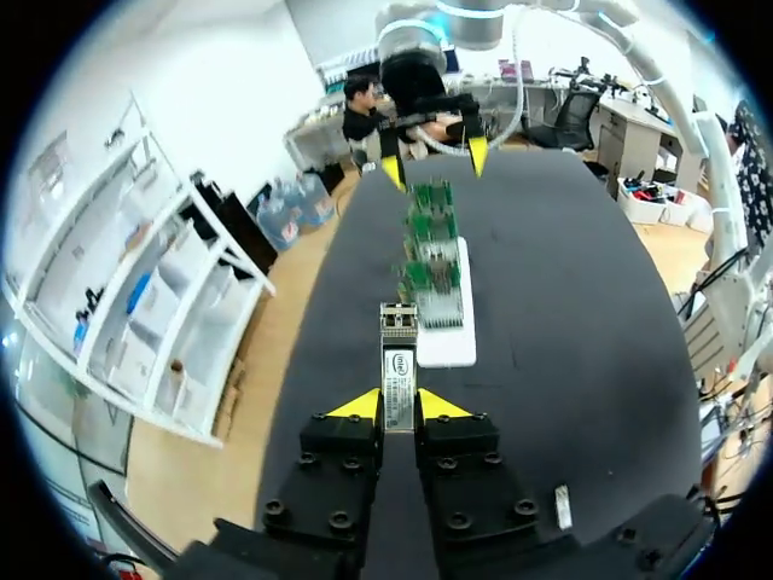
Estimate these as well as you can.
Operator: Which is the more distant of the white label at (399, 386) and the white plastic stand at (441, 347)? Use a full sentence.
Robot: Between the white label at (399, 386) and the white plastic stand at (441, 347), the more distant from the lens is the white plastic stand.
Operator: What's the range from the camera to the module at (430, 277)? Use a full sentence.
Robot: The distance from the camera to the module at (430, 277) is 10 inches.
Operator: What distance separates the white label at (399, 386) from the white plastic stand at (441, 347)? Use a full sentence.
Robot: The segment joining the white label at (399, 386) and the white plastic stand at (441, 347) has a length of 10 inches.
Operator: How wide is the module at (430, 277), so I know how far to open the claw? Use a full sentence.
Robot: The width across the module at (430, 277) works out to 3 inches.
